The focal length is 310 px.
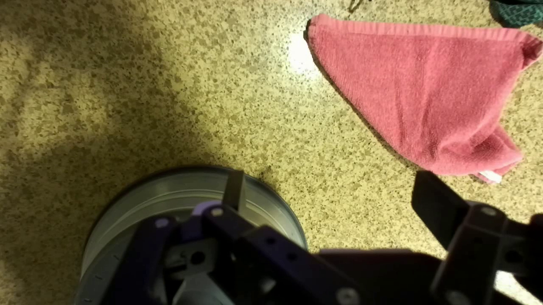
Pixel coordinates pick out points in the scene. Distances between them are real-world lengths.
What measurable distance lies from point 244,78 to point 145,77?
0.104 metres

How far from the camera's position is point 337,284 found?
7.3cm

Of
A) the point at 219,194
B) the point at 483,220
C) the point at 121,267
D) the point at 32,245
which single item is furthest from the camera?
the point at 32,245

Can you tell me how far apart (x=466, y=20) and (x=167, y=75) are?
0.343 m

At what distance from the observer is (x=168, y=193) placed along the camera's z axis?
306 millimetres

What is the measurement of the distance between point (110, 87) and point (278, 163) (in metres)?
0.195

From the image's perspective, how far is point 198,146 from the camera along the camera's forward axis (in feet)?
1.132

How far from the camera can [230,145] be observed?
1.146 ft

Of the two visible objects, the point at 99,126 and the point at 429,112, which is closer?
the point at 99,126

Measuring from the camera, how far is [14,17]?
0.301 m

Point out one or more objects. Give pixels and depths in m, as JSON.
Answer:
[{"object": "cloth", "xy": [416, 89], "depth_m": 0.354}]

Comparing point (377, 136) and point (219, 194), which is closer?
point (219, 194)

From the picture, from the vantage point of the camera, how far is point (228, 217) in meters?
0.113

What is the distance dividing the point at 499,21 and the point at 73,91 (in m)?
0.480

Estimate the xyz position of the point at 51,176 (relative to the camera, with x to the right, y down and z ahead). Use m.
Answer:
(-0.235, 0.025, 0.330)

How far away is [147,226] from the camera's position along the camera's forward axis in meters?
0.105

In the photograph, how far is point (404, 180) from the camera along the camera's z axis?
38.5cm

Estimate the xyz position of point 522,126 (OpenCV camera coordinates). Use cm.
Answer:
(31.3, -3.5, 39.2)
